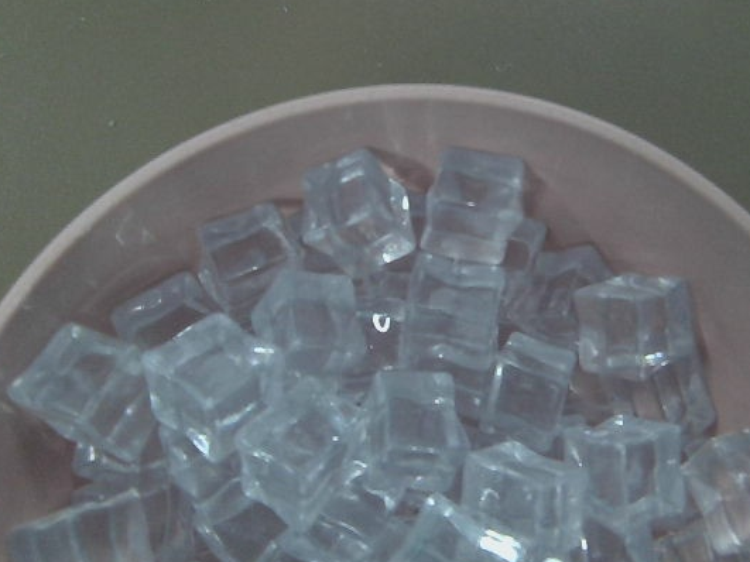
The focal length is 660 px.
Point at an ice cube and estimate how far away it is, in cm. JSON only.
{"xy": [355, 206], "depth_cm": 16.6}
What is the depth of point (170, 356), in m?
0.157
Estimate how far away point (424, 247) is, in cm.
17.4
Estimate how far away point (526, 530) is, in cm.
16.8
